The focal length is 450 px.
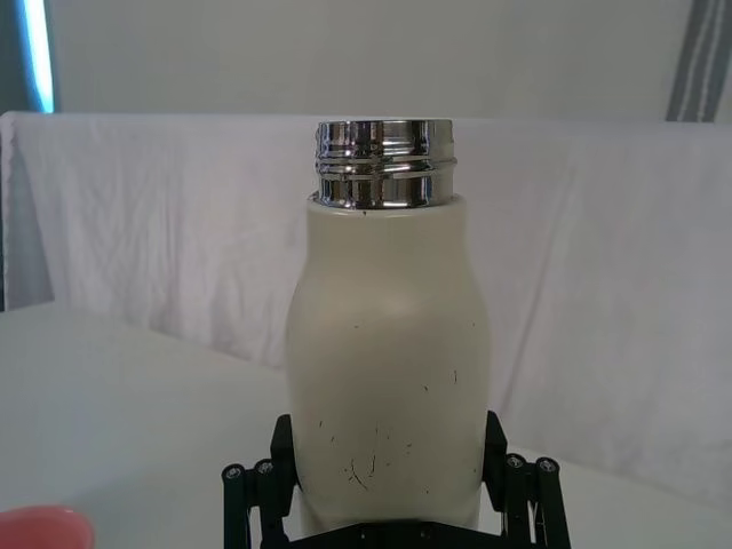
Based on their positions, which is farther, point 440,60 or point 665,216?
point 440,60

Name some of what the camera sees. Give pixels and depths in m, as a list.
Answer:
- thermos [388,366]: 0.119 m

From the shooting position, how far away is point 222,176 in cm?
61.6

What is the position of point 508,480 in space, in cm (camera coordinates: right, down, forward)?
(4.4, 6.4, 14.4)

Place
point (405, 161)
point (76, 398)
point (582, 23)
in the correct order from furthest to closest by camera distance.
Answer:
point (582, 23) > point (76, 398) > point (405, 161)

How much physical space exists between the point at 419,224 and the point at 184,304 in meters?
0.66

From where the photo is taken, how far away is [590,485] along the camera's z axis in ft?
1.24

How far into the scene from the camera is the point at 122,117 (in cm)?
68.6

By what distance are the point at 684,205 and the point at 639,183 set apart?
40 millimetres

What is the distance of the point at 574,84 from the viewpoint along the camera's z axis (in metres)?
0.61

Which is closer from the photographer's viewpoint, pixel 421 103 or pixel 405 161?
pixel 405 161

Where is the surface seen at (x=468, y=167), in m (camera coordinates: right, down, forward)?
(0.100, -0.117, 0.462)

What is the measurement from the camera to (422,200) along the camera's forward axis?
4.62 inches

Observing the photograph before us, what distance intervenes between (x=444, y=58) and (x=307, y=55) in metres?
0.25

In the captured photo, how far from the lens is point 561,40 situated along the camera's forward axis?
61.2cm

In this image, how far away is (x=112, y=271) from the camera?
760mm

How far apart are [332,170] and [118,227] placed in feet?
2.42

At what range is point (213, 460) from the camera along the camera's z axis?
1.259ft
